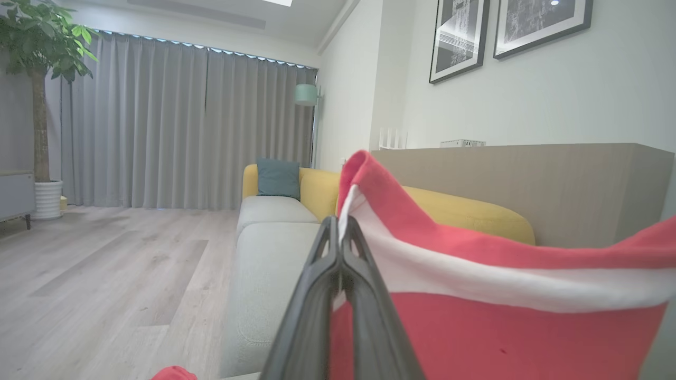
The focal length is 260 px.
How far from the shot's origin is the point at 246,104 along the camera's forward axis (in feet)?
11.43

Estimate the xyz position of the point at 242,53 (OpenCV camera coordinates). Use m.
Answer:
(-1.264, -1.962, 3.377)

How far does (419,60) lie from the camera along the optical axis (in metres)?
1.90

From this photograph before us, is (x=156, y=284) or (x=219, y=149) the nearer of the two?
(x=156, y=284)

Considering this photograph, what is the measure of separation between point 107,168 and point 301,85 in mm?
2575

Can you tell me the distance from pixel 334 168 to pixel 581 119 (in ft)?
6.92

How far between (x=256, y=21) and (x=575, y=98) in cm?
341.1

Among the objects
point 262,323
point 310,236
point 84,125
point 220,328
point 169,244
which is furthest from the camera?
point 84,125

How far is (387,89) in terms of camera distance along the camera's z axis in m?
2.00

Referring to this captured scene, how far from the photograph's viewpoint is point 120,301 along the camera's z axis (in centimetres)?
123.0

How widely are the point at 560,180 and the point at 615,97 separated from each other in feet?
1.34

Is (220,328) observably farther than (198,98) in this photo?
No

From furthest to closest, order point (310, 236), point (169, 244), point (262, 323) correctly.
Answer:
point (169, 244) > point (310, 236) > point (262, 323)

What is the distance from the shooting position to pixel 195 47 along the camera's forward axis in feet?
10.47

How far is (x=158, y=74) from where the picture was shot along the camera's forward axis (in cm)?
309.5

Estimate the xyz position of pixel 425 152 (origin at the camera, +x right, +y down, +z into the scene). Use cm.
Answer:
(46.5, -25.8, 137.3)

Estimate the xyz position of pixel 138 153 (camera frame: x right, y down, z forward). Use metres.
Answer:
(-2.477, -0.587, 3.128)

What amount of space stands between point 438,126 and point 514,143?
574mm

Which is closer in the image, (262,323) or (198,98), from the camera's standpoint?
(262,323)

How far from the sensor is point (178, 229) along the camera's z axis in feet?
8.13

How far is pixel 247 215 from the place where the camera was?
6.230 feet

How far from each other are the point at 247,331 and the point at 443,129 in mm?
1558

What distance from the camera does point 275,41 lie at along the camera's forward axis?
11.466 feet
